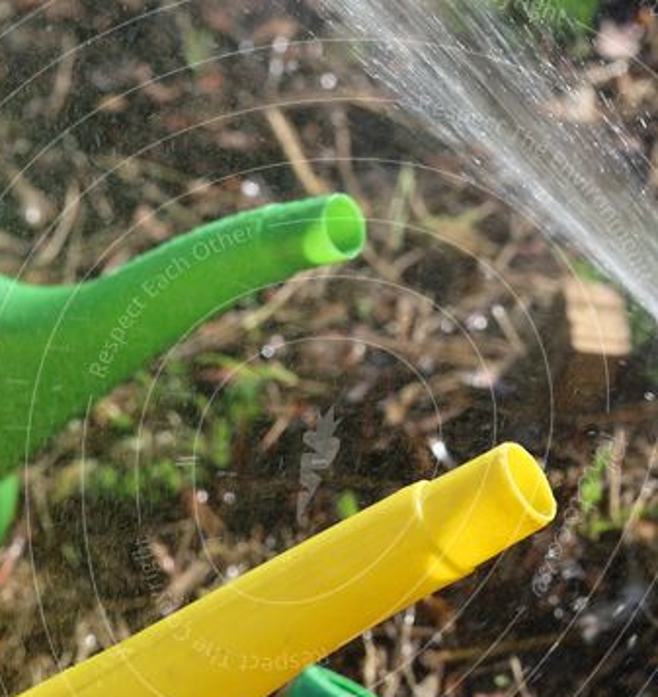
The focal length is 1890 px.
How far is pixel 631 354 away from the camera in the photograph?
2.86 ft

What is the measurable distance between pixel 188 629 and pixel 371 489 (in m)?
0.31

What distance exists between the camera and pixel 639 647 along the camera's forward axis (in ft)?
2.60

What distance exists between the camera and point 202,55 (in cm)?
99

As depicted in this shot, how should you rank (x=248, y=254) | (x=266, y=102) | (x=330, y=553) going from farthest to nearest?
(x=266, y=102) > (x=248, y=254) > (x=330, y=553)

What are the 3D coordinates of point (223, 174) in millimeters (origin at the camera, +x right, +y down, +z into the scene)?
(-52, -86, 948)

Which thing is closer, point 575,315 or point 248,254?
point 248,254

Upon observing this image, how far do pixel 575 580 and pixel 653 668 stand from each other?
0.05 meters

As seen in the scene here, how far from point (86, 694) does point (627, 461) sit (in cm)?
37

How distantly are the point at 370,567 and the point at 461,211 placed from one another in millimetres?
422

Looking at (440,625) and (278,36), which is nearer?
(440,625)

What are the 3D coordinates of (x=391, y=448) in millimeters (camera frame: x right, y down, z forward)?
(28, 45, 846)

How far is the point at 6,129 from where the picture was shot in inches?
38.0

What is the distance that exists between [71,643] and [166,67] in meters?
0.32

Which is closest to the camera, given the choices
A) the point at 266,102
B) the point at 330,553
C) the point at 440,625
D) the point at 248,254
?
the point at 330,553

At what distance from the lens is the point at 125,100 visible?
0.97 metres

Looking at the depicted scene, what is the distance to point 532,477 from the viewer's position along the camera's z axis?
1.77 feet

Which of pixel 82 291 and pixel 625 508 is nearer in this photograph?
pixel 82 291

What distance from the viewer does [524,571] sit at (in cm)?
81

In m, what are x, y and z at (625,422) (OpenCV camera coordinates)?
(0.13, 0.03, 0.86)

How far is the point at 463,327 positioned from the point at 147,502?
0.17 metres

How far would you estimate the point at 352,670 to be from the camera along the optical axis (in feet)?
2.60

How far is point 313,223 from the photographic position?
25.4 inches
